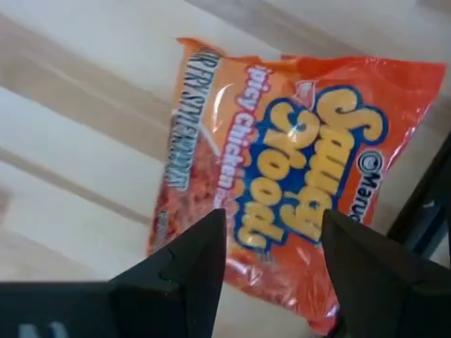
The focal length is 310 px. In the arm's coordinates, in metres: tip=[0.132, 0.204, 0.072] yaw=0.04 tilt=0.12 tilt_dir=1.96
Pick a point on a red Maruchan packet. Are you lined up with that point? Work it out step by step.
Red Maruchan packet: pixel (295, 164)
Where the gripper would land: (275, 191)
Gap right in the picture ≈ 0.009 m
Gap up in the picture ≈ 0.013 m
Picture right, in the arm's axes = (cos(yaw), sin(yaw)) = (cos(0.04), sin(0.04)) = (0.999, 0.040)
Picture up, in the arm's axes = (-sin(yaw), cos(yaw)) = (-0.040, 0.999)
Move = gap right · picture right + gap up · picture up = 0.009 · (0.999, 0.040) + 0.013 · (-0.040, 0.999) = (0.008, 0.013) m
Goal = tip + move = (0.132, 0.204) + (0.008, 0.013) = (0.140, 0.217) m
Length of the move = √(0.008² + 0.013²) = 0.015 m
Lined up (within 0.02 m)? 0.015 < 0.02, so yes
